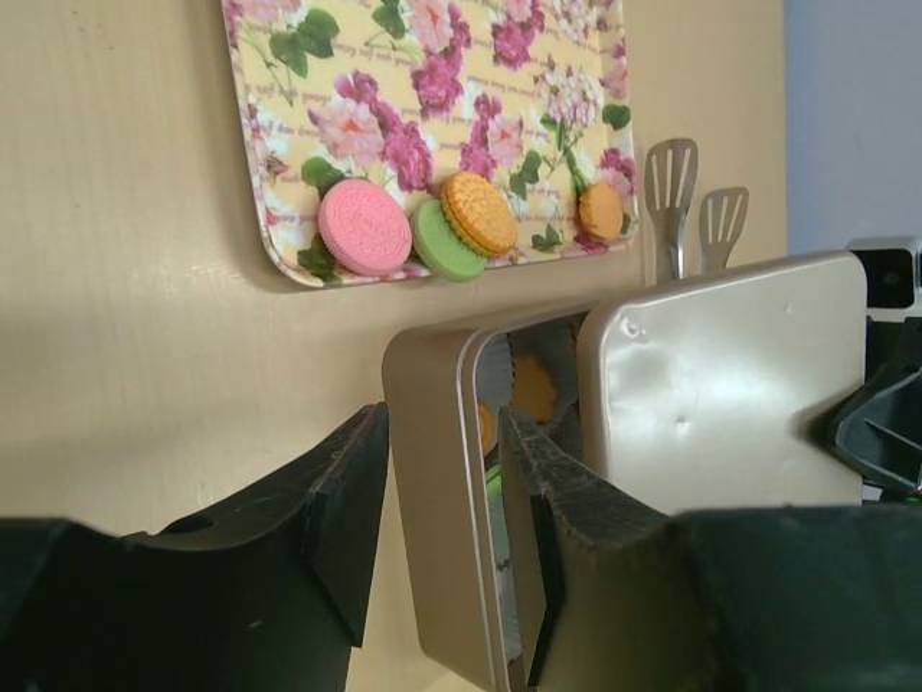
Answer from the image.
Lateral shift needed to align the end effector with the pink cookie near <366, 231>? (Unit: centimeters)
3.7 centimeters left, roughly.
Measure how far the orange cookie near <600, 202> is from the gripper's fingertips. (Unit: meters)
Looks like 0.274 meters.
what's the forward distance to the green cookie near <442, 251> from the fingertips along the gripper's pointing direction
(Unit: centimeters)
12.6 centimeters from the fingertips.
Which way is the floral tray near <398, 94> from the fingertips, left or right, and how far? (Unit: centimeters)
It's 2.6 centimeters left.
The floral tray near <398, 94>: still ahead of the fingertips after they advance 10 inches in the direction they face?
no
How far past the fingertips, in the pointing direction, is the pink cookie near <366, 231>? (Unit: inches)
Roughly 4.5 inches ahead of the tips.
